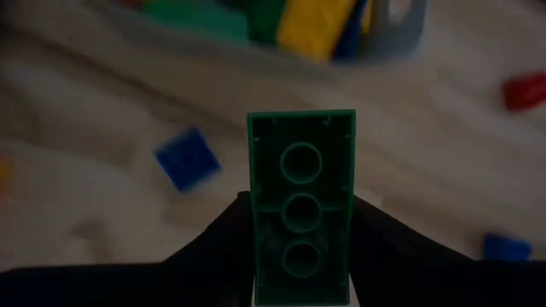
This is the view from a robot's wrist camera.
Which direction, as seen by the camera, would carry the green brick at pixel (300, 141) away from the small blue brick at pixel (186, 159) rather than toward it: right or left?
right

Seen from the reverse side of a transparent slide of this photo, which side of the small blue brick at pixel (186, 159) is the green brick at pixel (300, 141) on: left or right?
left

